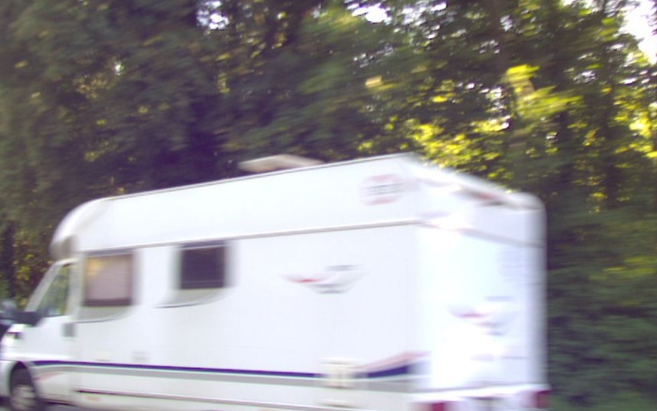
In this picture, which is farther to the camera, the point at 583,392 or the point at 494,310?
the point at 583,392

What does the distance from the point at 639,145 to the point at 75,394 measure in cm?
1059

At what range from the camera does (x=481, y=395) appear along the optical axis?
22.4 ft

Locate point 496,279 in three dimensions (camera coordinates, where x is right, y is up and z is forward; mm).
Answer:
(1513, -647, 7371)

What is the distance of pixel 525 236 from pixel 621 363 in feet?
16.7

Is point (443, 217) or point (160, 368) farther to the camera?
point (160, 368)

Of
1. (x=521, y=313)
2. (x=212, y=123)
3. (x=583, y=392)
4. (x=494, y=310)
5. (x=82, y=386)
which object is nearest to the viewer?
(x=494, y=310)

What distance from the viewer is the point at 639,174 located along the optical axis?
14530mm

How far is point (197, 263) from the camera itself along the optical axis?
8.49 m

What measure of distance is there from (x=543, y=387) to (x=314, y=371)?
7.82 ft

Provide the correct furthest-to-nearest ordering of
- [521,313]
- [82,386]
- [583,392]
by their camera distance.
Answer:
[583,392]
[82,386]
[521,313]

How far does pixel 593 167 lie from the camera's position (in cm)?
1485

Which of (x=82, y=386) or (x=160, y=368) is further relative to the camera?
(x=82, y=386)

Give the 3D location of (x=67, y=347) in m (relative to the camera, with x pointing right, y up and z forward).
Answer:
(-3.02, -1.59, 9.19)

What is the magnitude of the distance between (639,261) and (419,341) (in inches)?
296

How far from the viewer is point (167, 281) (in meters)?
8.09

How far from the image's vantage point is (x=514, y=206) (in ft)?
25.5

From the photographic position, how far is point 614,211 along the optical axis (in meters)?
12.3

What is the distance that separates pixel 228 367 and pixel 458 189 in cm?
262

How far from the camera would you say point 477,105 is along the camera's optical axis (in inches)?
600

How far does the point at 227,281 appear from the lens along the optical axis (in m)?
7.63

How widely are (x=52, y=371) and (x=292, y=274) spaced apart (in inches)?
151

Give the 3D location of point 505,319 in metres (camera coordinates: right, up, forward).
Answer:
(1.61, -1.01, 7.43)
